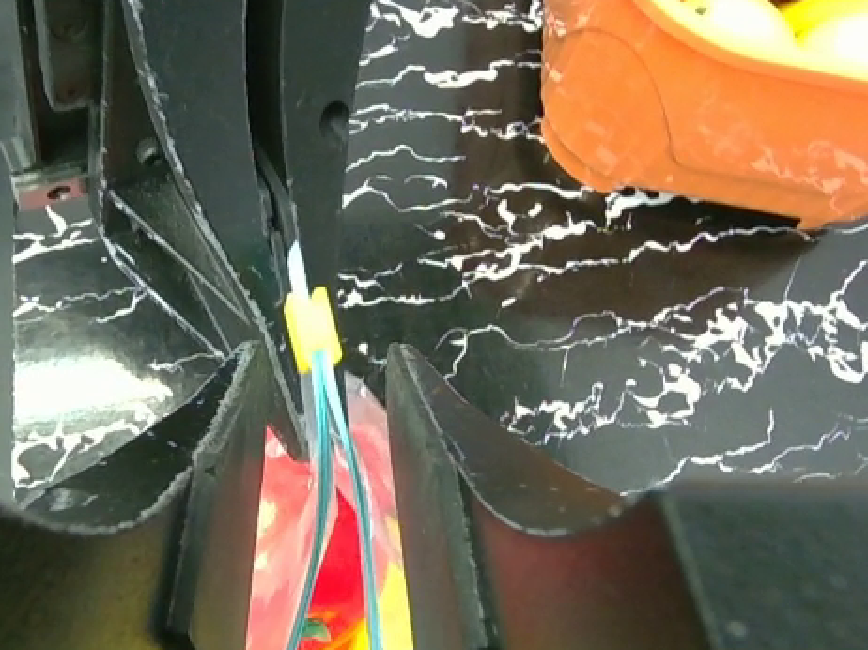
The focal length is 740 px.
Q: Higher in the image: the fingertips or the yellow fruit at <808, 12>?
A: the yellow fruit at <808, 12>
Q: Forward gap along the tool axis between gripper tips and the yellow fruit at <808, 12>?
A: 296 millimetres
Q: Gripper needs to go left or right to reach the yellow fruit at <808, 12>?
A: right
